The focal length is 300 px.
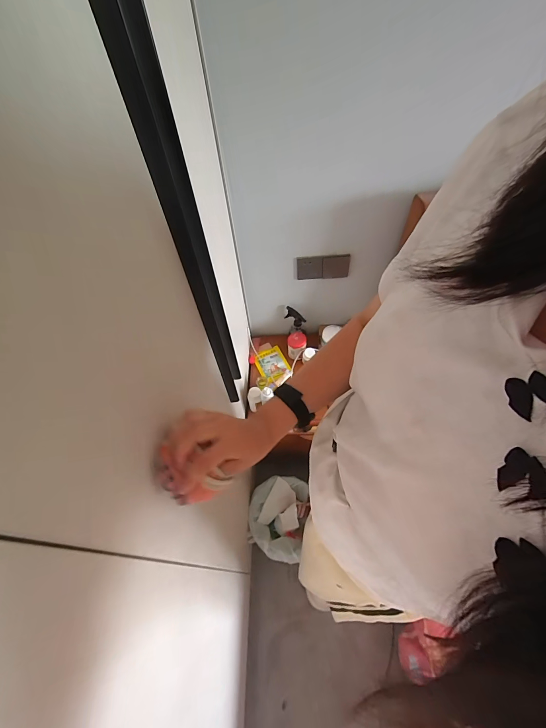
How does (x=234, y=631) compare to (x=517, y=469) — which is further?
(x=234, y=631)

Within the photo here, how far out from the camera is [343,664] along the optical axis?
1.040 m

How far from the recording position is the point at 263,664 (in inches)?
42.78

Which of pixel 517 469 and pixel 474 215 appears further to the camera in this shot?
pixel 474 215

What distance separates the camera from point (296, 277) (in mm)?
1009

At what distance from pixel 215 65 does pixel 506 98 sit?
1.848 ft

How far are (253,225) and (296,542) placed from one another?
39.73 inches

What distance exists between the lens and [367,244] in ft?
3.042

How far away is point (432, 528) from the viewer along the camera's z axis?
0.182m

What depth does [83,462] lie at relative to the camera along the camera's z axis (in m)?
0.608

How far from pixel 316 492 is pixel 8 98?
710 millimetres

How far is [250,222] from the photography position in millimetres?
794

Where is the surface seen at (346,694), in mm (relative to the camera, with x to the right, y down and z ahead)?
(239, 1071, 976)

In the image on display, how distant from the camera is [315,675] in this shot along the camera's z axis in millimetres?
1027

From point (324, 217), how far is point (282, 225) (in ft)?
0.401

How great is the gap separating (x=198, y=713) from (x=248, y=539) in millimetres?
569

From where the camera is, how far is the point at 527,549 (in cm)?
13.9

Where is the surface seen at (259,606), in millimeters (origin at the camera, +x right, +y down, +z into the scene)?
(-58, 1029, 1280)

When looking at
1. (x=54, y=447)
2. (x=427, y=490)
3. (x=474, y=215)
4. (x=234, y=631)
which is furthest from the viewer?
(x=234, y=631)

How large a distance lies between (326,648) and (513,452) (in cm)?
134.6

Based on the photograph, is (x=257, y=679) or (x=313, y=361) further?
(x=257, y=679)

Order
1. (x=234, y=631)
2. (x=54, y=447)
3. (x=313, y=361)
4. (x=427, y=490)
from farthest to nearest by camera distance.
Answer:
(x=234, y=631), (x=54, y=447), (x=313, y=361), (x=427, y=490)

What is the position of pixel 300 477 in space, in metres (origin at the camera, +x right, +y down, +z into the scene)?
(0.103, 0.427, 1.133)
